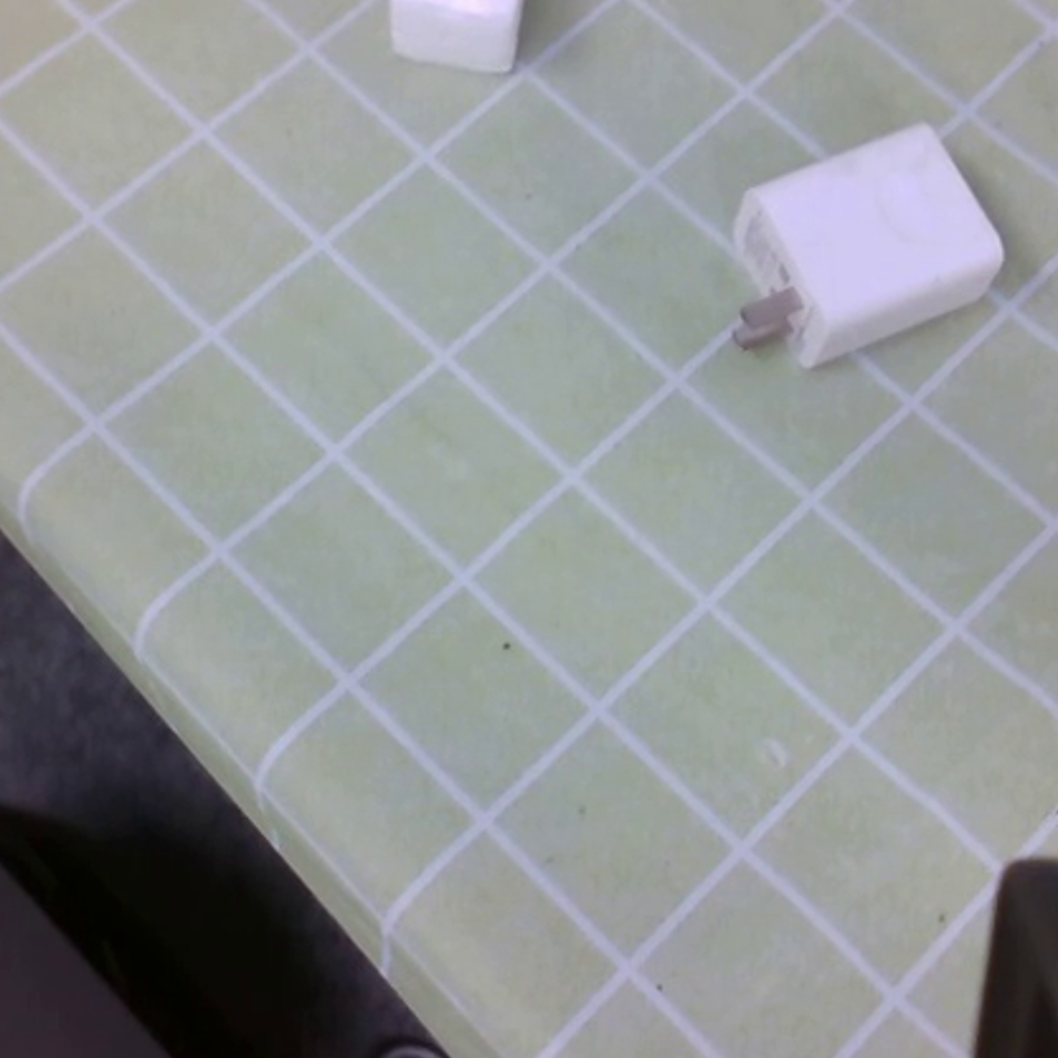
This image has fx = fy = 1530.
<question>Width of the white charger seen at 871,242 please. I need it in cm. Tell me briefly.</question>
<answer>Maybe 5.7 centimetres.</answer>
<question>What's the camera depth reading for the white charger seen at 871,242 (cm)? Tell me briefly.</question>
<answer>Its depth is about 38.5 centimetres.</answer>
